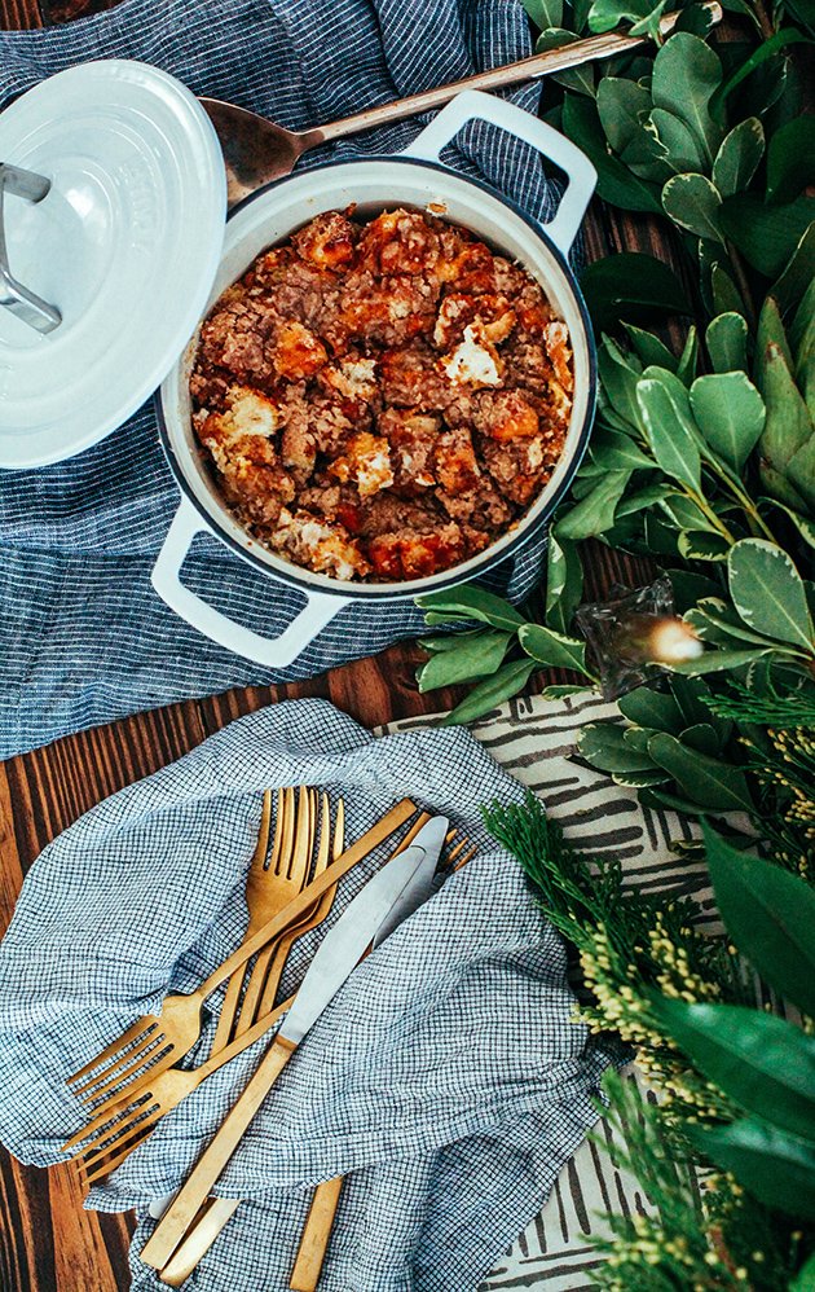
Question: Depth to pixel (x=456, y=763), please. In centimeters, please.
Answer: 82.3 centimeters

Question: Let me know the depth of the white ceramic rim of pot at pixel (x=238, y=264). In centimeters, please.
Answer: 78.9 centimeters

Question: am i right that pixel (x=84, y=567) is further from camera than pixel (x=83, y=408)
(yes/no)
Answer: yes

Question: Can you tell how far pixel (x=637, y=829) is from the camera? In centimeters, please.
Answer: 83.7 centimeters

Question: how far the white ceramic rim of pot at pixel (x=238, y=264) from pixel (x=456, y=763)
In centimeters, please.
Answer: 28.9 centimeters

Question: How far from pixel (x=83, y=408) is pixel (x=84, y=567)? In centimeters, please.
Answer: 16.4 centimeters

